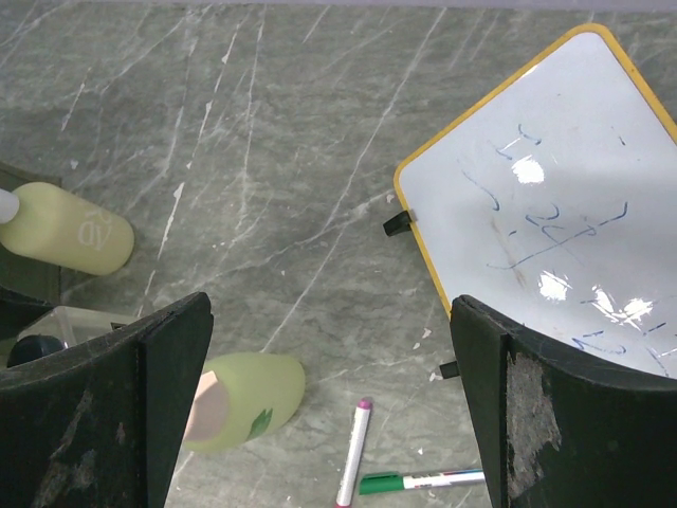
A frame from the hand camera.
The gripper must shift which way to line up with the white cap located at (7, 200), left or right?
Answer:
left
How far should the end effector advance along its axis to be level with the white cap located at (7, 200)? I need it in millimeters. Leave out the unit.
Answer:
192
